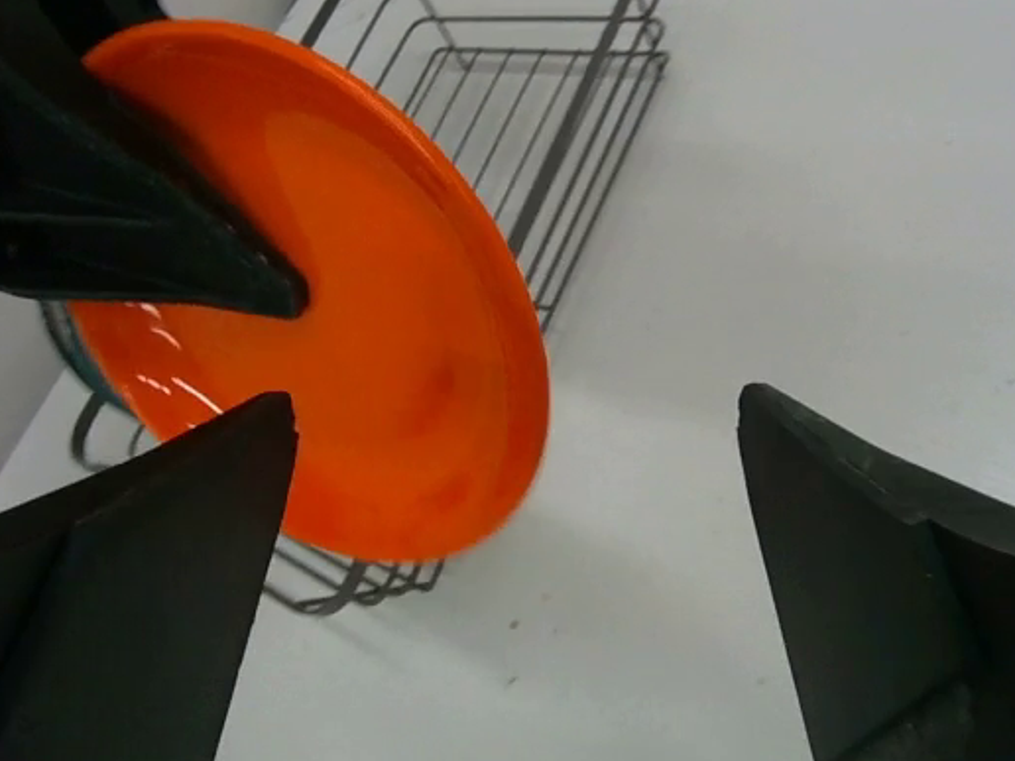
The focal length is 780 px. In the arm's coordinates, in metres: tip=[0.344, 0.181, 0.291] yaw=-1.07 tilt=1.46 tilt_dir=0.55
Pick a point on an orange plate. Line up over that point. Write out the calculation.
Orange plate: at (414, 362)
Spot straight below the gripper: (787, 629)
Gap right in the image: about -0.040 m
Gap up in the image: about 0.030 m
Image right, in the arm's axes = (cos(yaw), sin(yaw)) = (cos(-1.07), sin(-1.07)) = (0.480, -0.877)
Image up, in the arm's axes = (-sin(yaw), cos(yaw)) = (0.877, 0.480)
Move = gap right * image right + gap up * image up = -0.040 * (0.480, -0.877) + 0.030 * (0.877, 0.480) = (0.007, 0.049) m
Target = tip + move = (0.344, 0.181) + (0.007, 0.049) = (0.351, 0.230) m
Distance to move = sqrt(0.007^2 + 0.049^2) = 0.049 m
Already lined up (within 0.02 m)? 0.049 >= 0.02, so no
